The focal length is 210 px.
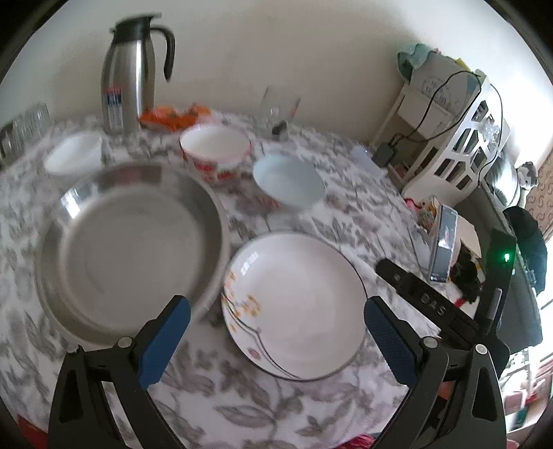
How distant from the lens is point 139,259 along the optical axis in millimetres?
201

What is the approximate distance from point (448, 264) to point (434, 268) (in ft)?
0.169

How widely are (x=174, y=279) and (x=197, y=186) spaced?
0.113 meters

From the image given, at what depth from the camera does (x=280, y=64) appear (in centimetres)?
42.7

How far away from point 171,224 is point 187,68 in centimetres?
45.8

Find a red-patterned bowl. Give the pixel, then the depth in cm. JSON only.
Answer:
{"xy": [214, 152], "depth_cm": 34.3}

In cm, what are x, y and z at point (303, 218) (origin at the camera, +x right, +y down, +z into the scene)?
(4.6, -3.0, 34.1)

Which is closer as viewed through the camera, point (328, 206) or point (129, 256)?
point (129, 256)

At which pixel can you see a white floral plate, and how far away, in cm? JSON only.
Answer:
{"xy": [297, 304], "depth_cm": 25.5}

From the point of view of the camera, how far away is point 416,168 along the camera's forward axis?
1.654ft

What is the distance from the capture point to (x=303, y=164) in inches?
13.40

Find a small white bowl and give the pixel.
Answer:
[74,153]

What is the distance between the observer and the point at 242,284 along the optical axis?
0.243 m

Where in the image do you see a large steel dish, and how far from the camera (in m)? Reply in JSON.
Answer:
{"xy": [131, 248], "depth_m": 0.203}

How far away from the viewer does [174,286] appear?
20.2cm

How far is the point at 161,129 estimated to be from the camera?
367mm

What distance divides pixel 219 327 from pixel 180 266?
0.080 meters

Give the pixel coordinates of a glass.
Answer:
(276, 107)

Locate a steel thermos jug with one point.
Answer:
(131, 72)

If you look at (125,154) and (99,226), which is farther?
(125,154)

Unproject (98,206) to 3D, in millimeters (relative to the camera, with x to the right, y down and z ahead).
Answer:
(-232, -41, 203)

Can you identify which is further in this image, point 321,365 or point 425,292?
point 321,365

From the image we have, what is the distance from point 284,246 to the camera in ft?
0.918
